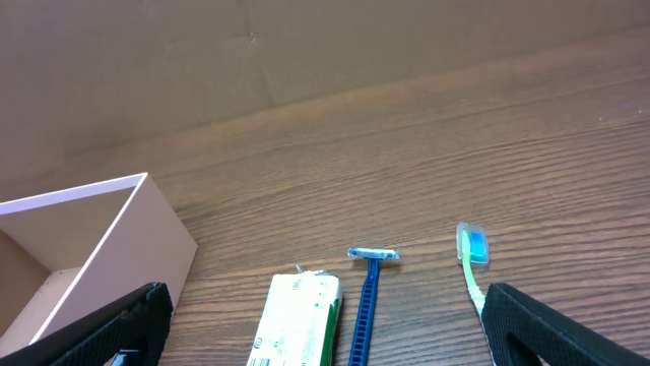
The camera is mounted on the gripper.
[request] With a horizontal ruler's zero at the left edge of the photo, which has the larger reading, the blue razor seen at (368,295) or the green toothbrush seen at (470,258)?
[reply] the green toothbrush
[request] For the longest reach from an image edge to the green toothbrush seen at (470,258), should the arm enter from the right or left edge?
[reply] left
